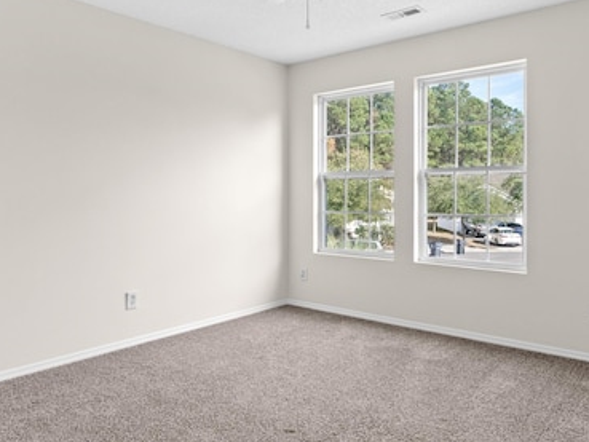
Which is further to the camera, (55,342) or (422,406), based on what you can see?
(55,342)

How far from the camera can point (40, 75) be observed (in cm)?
359

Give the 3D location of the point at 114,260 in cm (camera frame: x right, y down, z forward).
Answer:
(-138, 30, 408)

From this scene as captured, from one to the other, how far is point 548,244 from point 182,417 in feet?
9.18

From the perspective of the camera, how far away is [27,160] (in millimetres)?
3554

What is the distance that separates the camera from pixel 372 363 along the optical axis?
3.71 metres

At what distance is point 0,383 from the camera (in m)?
3.41

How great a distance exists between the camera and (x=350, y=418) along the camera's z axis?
2824 millimetres

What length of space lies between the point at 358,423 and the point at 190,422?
878mm

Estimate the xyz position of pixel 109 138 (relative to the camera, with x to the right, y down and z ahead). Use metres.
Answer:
(-1.41, -0.64, 4.00)

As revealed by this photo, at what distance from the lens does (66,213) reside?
12.4 ft

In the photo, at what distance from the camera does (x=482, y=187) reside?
13.9 feet

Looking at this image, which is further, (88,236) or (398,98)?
(398,98)

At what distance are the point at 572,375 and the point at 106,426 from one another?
9.34ft

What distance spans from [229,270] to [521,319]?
258cm

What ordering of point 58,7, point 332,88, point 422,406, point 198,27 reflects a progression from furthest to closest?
point 332,88 > point 198,27 > point 58,7 > point 422,406

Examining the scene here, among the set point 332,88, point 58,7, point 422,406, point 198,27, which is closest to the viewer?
point 422,406

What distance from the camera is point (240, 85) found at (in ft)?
16.4

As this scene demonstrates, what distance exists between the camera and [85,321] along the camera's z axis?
3.93m

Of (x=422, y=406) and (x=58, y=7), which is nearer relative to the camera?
(x=422, y=406)

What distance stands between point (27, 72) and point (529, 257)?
3820 mm

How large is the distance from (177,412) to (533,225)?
9.23 feet

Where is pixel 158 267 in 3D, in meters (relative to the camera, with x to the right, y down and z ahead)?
(-1.12, 0.38, 4.39)
